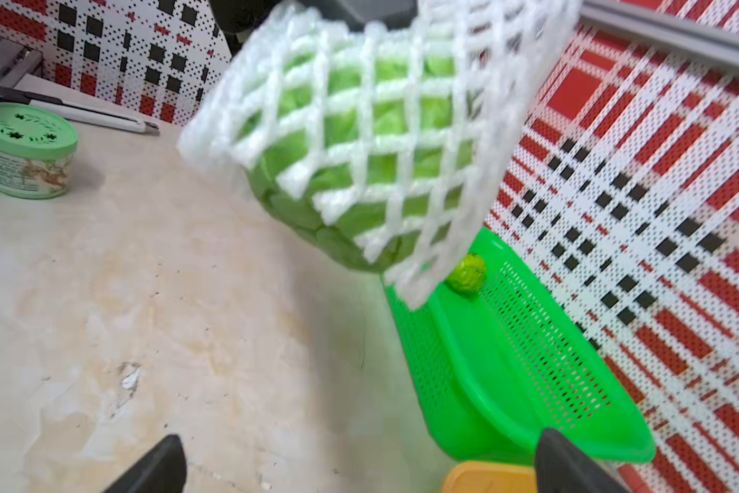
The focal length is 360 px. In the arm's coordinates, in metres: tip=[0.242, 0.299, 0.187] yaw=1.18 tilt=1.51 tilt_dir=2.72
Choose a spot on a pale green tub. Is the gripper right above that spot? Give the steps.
Pale green tub: at (25, 149)
Where the gripper would land: below the image
Gap right in the image ≈ -0.249 m
Gap up in the image ≈ 0.237 m
Image right, in the arm's axes = (cos(yaw), sin(yaw)) = (cos(1.18), sin(1.18)) = (0.381, 0.925)
Image up, in the arm's axes = (-sin(yaw), cos(yaw)) = (-0.925, 0.381)
Move = gap right · image right + gap up · image up = -0.249 · (0.381, 0.925) + 0.237 · (-0.925, 0.381) = (-0.314, -0.140) m
Target = tip + move = (0.242, 0.299) + (-0.314, -0.140) = (-0.072, 0.159) m
Length of the move = √((-0.314)² + (-0.140)²) = 0.344 m
Lined up (within 0.02 m)? 0.344 ≥ 0.02, so no
